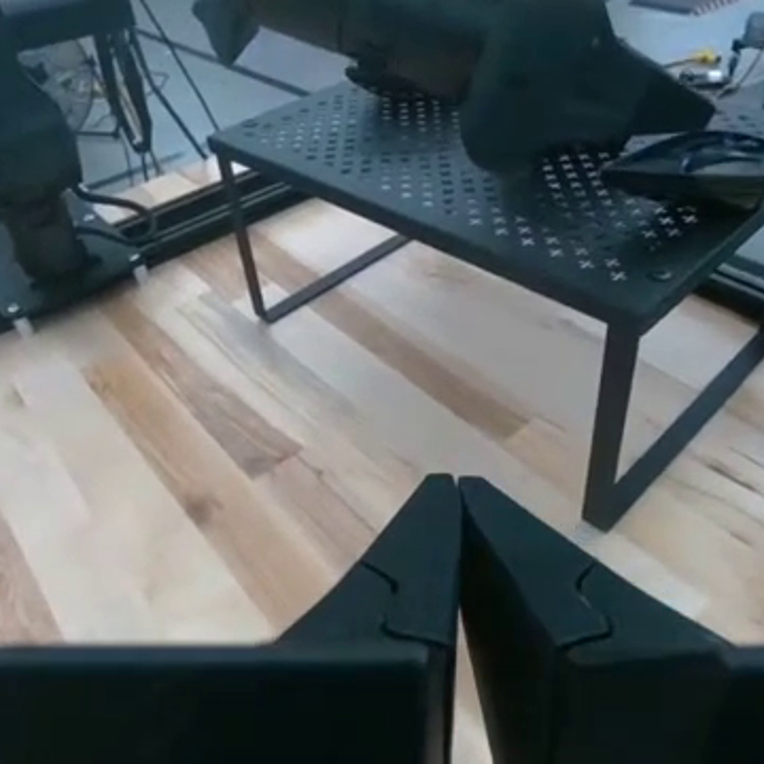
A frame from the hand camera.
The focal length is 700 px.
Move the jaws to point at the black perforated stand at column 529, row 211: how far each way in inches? right by 2.3, up by 0.5
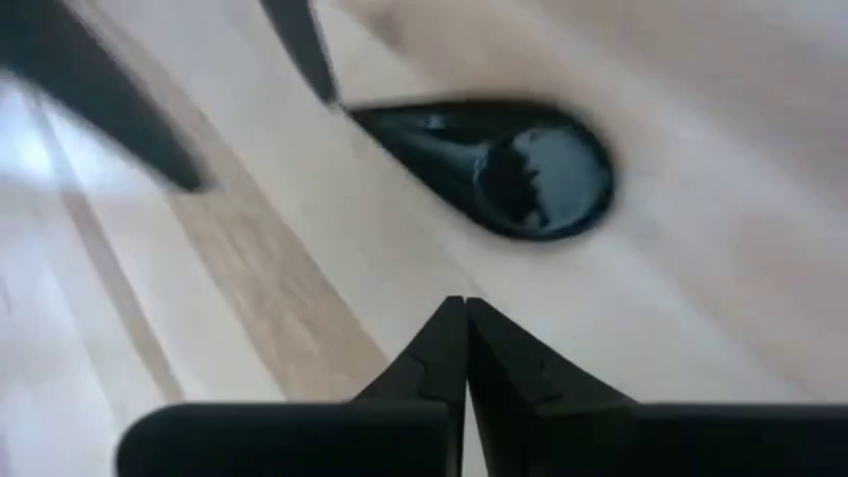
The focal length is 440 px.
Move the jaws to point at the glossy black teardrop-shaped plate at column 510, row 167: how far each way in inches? right by 0.8, up by 1.0
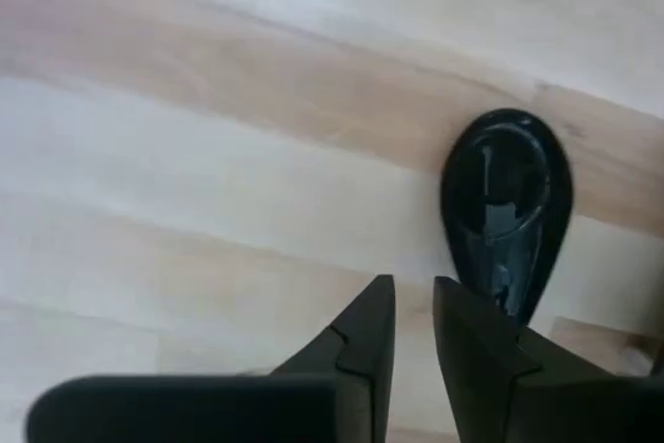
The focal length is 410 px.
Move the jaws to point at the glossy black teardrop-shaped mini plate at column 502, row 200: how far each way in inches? right by 1.3, up by 0.4
